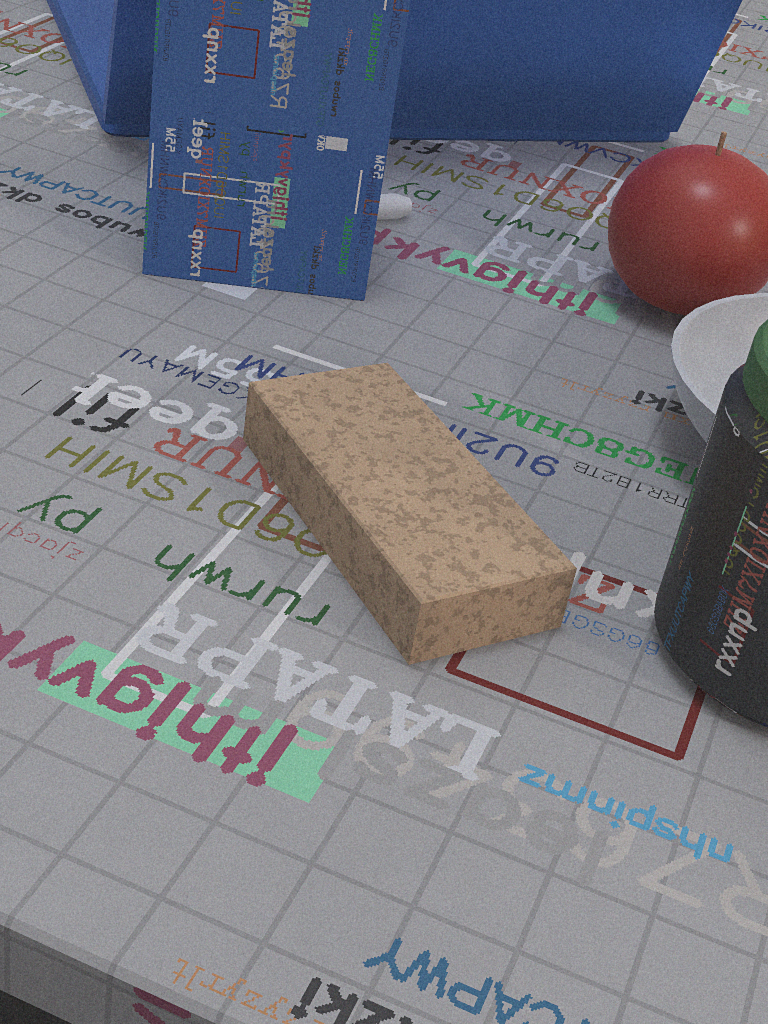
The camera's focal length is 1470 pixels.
What's the distance to the box at pixel (406,511) from the camera position?
Answer: About 0.472 metres
Estimate the real-world distance between point (580,258) and the box at pixel (406,511).
Answer: About 0.280 metres
What distance separates point (363,268) from the camera?
Answer: About 0.631 metres
need distance point (758,208) to point (203,119)
Answer: About 0.238 metres
